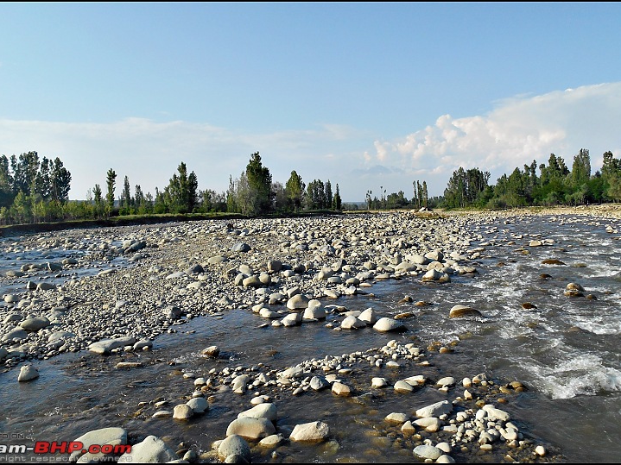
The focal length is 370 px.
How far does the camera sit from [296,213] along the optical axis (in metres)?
69.3

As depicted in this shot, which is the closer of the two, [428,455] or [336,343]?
[428,455]

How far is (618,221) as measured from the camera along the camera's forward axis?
3335 cm

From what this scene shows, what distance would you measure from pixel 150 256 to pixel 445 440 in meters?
18.0

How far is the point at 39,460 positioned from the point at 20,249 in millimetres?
28332

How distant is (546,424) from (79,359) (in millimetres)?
8265

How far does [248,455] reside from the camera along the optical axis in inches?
174

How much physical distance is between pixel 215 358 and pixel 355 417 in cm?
342

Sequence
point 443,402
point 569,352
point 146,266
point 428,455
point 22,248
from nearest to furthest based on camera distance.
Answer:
point 428,455 → point 443,402 → point 569,352 → point 146,266 → point 22,248

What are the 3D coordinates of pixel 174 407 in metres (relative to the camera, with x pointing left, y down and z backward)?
(2.02, 2.61, -5.49)

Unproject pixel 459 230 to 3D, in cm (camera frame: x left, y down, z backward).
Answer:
(-1226, -13, -2990)

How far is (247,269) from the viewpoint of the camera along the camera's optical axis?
1448 cm

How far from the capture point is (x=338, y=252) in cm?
1861

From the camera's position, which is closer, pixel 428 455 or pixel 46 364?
pixel 428 455

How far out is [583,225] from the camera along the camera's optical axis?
102 feet

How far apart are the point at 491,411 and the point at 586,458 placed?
1.08m

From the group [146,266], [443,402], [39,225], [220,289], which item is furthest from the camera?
[39,225]

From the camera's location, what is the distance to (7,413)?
5.63 meters

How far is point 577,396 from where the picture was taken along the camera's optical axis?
5435mm

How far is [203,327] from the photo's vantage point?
9270 millimetres

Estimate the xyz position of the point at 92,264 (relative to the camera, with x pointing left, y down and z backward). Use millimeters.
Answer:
(10945, 1613, -18599)

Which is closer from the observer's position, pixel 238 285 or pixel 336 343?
pixel 336 343

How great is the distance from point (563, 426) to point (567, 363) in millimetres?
2058
